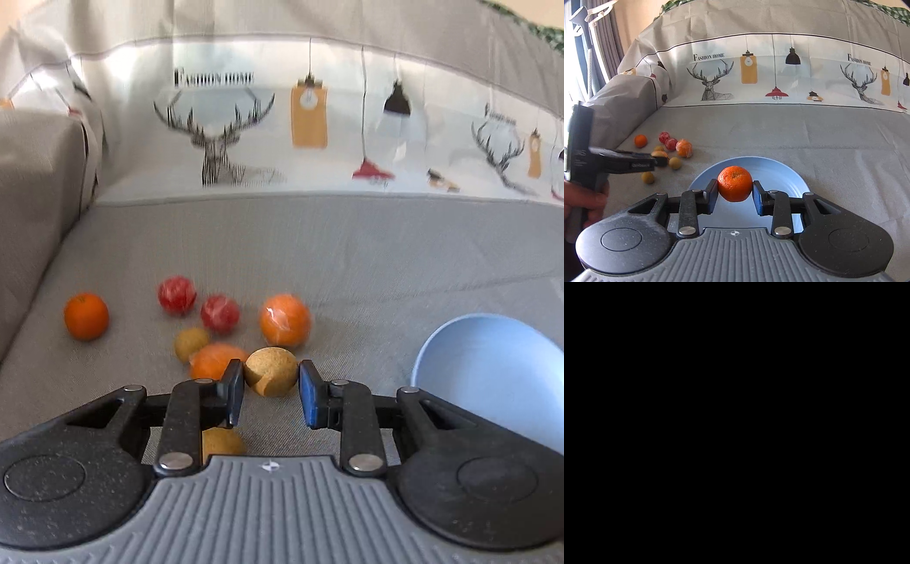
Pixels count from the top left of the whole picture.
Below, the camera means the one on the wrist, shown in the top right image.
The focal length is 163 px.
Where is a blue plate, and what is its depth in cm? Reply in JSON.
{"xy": [780, 173], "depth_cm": 27.7}
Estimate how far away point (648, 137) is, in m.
0.438
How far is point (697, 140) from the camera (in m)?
0.411
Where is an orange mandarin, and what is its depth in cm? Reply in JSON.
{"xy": [735, 183], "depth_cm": 13.5}
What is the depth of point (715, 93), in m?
0.594
